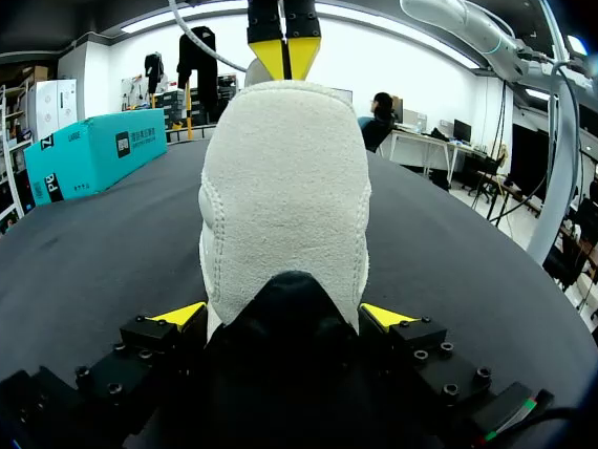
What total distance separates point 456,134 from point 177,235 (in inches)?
183.28

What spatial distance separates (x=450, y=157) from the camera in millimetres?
3292

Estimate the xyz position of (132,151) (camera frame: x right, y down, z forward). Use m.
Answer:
(-0.407, -0.182, 0.412)

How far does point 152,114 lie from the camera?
1.603 feet

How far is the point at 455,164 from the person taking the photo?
136.49 inches

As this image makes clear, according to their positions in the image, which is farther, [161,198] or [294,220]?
[161,198]

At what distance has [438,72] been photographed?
275.5 centimetres

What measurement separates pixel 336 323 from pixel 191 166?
1.535 ft

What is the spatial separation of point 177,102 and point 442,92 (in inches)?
172.57

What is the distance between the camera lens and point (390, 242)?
8.08 inches

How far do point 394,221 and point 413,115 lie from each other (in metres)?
3.810

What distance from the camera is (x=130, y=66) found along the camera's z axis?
2.005m

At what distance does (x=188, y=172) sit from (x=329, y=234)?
1.330 ft

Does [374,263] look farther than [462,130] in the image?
No

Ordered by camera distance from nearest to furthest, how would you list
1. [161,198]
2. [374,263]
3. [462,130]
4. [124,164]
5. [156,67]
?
1. [374,263]
2. [161,198]
3. [124,164]
4. [156,67]
5. [462,130]

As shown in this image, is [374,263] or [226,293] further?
[374,263]

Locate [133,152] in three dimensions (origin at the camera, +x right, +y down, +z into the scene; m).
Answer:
(-0.407, -0.181, 0.417)

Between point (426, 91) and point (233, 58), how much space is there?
10.570ft

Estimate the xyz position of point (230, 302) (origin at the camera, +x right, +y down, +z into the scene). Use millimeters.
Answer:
(-27, 31, 80)

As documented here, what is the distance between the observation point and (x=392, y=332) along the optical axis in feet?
0.238

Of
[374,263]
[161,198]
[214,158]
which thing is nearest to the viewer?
[214,158]

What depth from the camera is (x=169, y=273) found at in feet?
0.491

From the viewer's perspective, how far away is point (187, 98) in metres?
1.783
